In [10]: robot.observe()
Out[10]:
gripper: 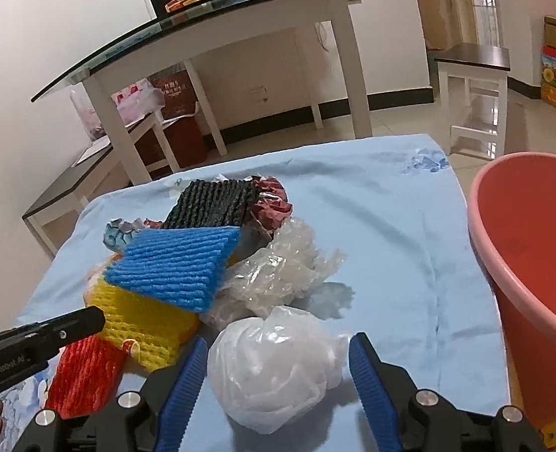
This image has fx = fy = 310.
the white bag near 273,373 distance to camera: 0.116 m
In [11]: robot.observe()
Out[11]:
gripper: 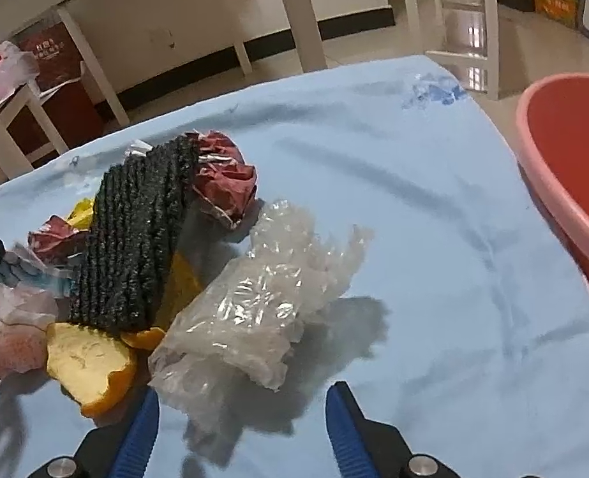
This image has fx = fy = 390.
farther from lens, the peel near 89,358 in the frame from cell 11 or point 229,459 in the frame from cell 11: the peel near 89,358 in the frame from cell 11
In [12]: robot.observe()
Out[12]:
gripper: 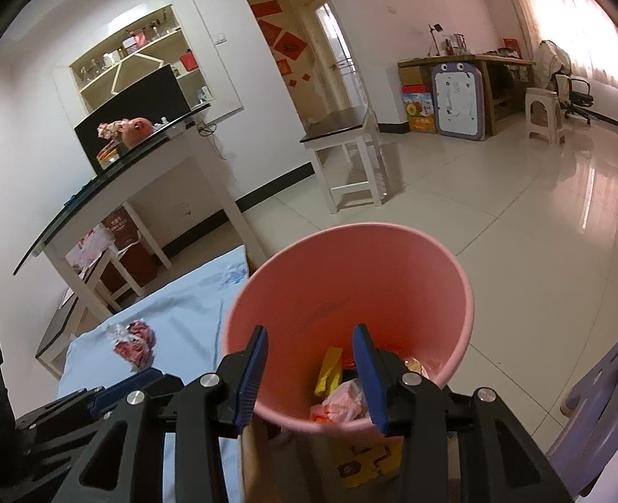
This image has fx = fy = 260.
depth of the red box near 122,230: 1.435 m
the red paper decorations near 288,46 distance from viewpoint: 2.430 m
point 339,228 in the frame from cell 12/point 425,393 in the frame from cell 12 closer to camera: point 425,393 in the frame from cell 12
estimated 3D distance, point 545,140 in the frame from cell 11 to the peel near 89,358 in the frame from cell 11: 0.278 m
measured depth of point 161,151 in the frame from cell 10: 1.688 m
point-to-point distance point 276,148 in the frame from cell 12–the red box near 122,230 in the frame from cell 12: 1.303 m
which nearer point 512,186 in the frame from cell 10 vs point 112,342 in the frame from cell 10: point 112,342 in the frame from cell 10
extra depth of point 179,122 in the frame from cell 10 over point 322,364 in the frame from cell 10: 1.527 m
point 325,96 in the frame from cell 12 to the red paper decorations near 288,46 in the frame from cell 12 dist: 0.853 m
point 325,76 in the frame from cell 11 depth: 0.292 m
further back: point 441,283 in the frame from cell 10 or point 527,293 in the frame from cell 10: point 441,283 in the frame from cell 10
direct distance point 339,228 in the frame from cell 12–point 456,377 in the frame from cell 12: 0.548 m
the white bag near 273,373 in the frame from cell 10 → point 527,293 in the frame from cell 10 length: 0.136 m
